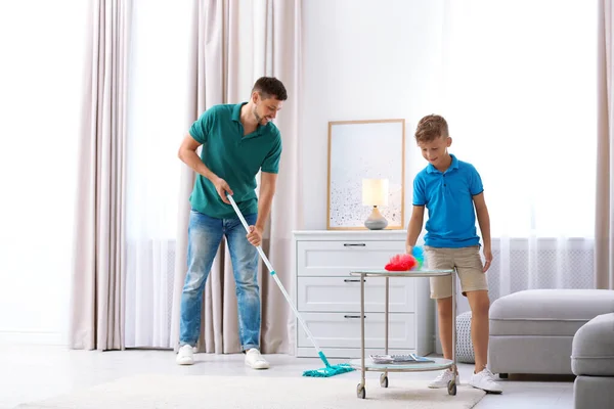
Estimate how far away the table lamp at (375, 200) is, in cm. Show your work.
Edges: (375, 178), (375, 229)
Real size ≈ 29.2 cm
Apparent size = 229 − 178 = 51 px
Focal length ≈ 830 px
Distance = focal length × real size ÷ apparent size = 830 × 29.2 ÷ 51 = 475.2 cm
